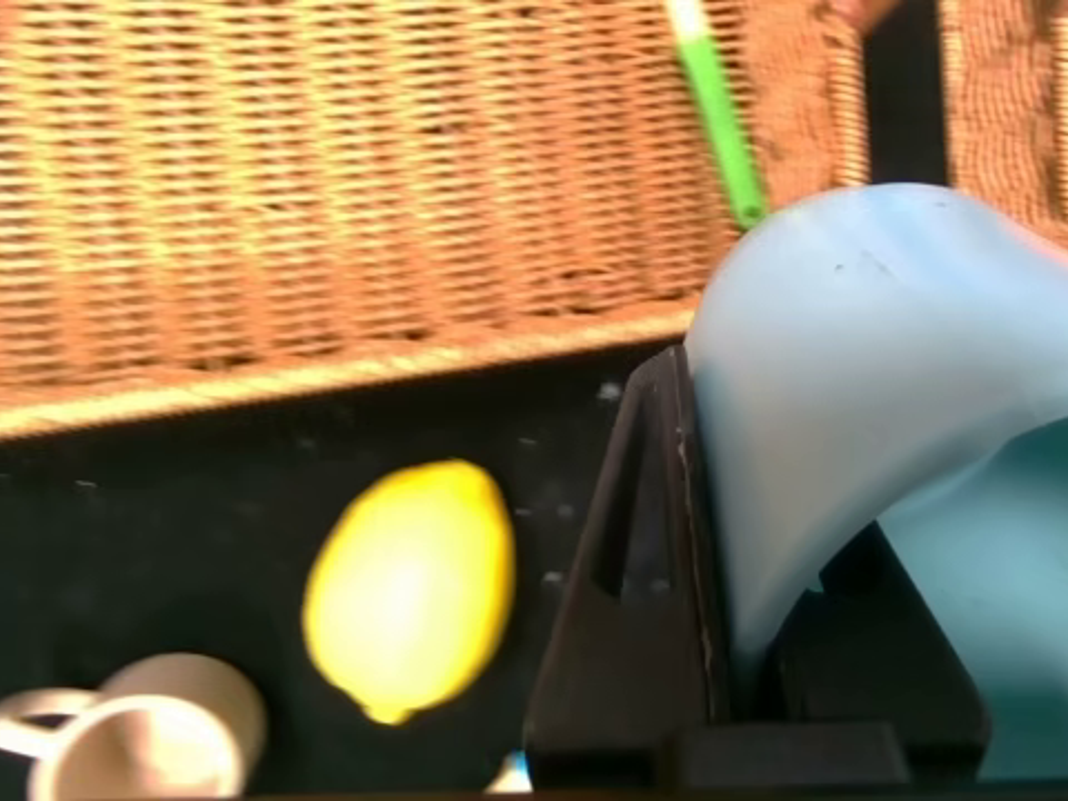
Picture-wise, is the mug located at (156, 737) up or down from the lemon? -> down
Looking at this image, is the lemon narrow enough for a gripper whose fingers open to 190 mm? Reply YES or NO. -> YES
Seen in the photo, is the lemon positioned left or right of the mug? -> right
